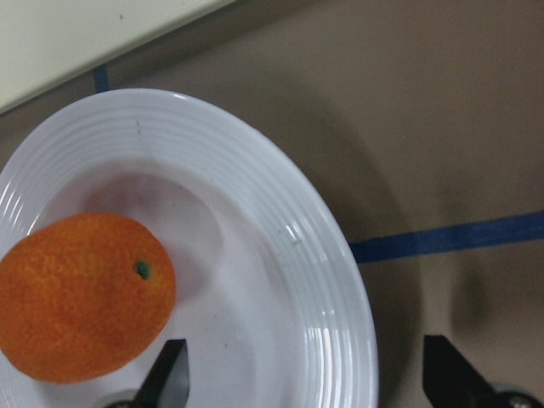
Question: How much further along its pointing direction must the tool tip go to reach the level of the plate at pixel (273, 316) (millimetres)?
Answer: 14 millimetres.

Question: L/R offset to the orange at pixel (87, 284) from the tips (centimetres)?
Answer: Left by 8 centimetres.

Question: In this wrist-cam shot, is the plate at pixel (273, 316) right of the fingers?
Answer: No.

